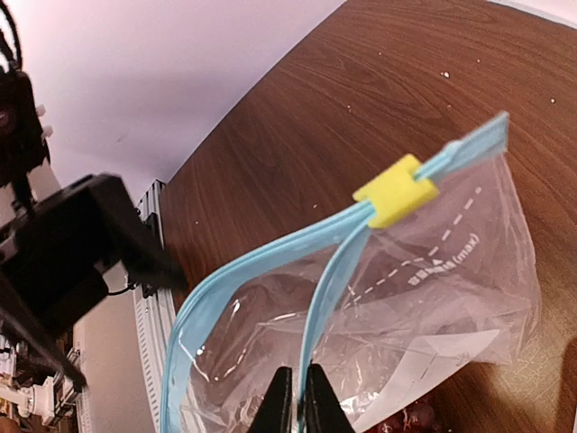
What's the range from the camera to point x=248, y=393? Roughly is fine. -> ~31 cm
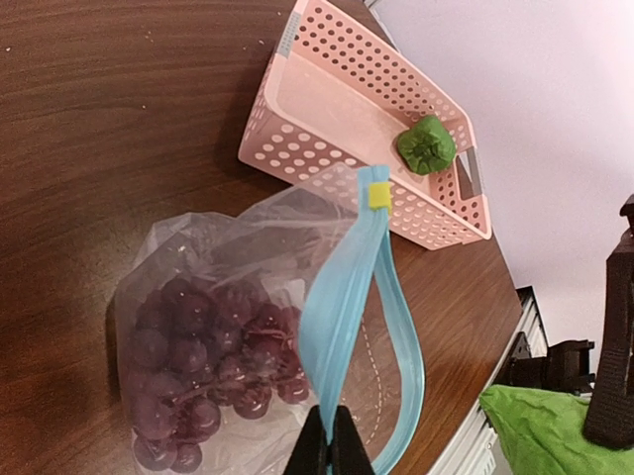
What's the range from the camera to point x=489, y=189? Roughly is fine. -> ~57 cm
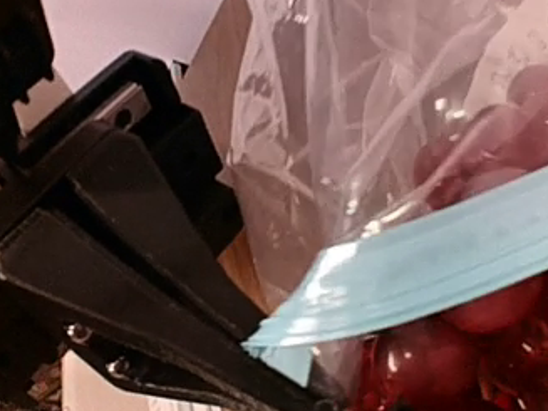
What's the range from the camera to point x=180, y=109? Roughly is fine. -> ~17 cm
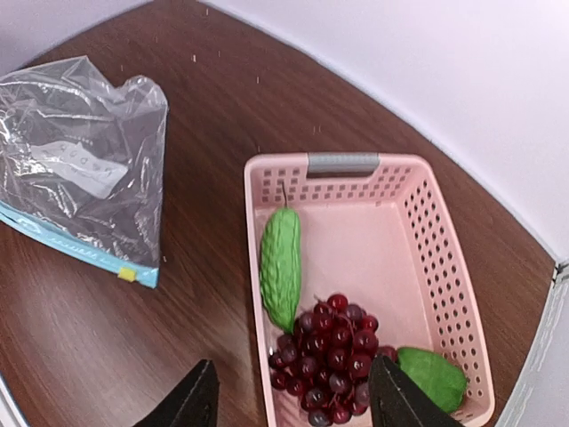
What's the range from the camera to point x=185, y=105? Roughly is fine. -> ~43 cm
